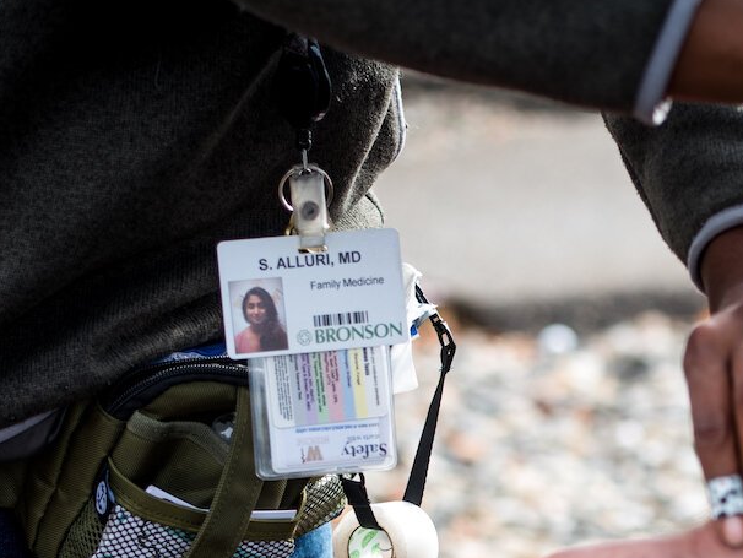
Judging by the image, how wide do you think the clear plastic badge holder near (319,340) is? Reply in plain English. The span of the clear plastic badge holder near (319,340) from edge to edge is 0.08 meters.
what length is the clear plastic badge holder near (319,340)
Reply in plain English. The overall length of the clear plastic badge holder near (319,340) works out to 0.14 meters.
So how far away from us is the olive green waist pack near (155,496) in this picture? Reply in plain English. The distance between the lens and the olive green waist pack near (155,496) is 1.42 meters.
